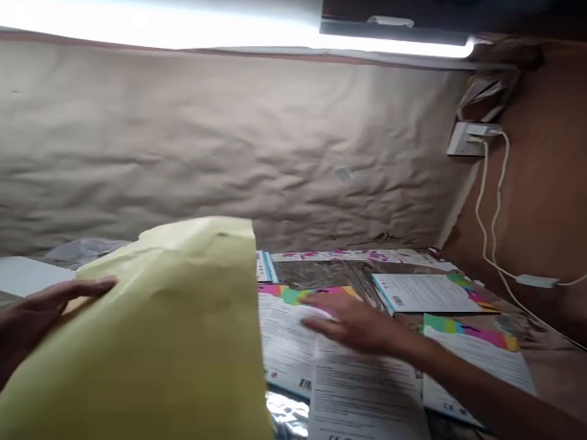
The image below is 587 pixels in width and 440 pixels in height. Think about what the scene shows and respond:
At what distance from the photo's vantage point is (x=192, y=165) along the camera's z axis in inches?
23.22

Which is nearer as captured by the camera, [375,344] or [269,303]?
[375,344]

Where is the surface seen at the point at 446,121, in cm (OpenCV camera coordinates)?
(31.9, -27.4, 65.1)

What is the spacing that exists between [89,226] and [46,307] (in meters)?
0.47

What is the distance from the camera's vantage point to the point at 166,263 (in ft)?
0.93

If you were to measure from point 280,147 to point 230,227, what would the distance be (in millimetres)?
336

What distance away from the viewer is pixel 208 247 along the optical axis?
0.30m

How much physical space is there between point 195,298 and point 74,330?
0.10 metres

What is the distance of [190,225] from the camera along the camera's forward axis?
1.053 ft

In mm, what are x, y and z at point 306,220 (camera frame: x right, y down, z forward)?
(28, 1, 717)

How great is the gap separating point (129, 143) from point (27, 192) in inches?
9.66

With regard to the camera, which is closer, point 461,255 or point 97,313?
point 97,313

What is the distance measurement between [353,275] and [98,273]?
1.760 feet

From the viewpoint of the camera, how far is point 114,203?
60.0 centimetres

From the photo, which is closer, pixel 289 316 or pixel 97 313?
pixel 97 313

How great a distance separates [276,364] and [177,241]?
277 millimetres

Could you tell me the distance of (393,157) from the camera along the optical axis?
66.8cm

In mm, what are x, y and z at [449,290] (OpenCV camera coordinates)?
(316, 190, 637)

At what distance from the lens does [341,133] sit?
23.99 inches

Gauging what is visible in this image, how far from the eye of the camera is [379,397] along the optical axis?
38.7cm

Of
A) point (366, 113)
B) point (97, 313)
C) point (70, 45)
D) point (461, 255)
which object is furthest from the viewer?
point (461, 255)

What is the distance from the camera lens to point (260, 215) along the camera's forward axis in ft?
2.21

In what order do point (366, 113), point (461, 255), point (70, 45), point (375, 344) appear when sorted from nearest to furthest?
point (375, 344), point (70, 45), point (366, 113), point (461, 255)
